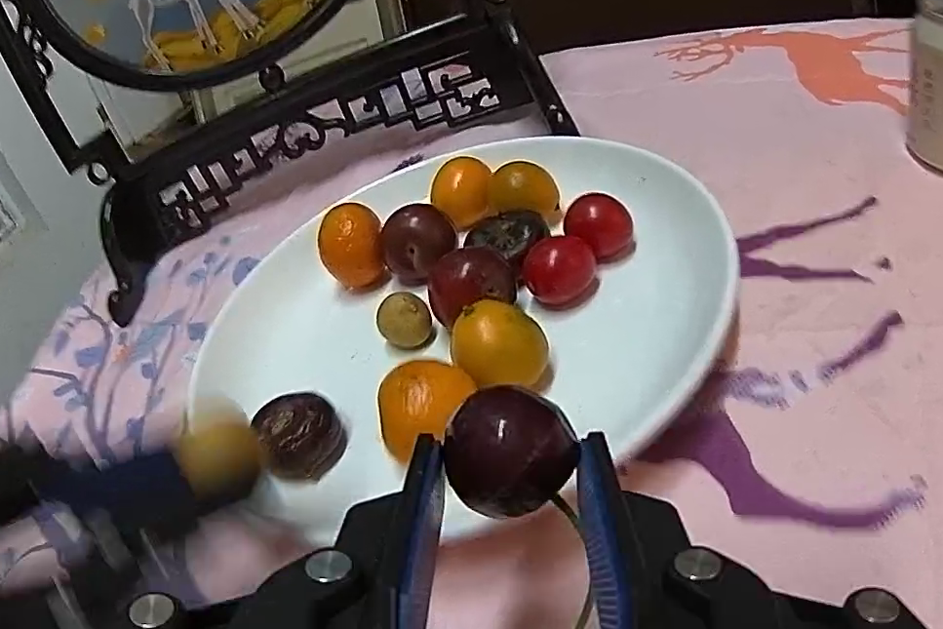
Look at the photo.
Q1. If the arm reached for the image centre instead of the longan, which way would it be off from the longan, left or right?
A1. right

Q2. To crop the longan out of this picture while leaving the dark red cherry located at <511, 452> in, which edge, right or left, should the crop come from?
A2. left

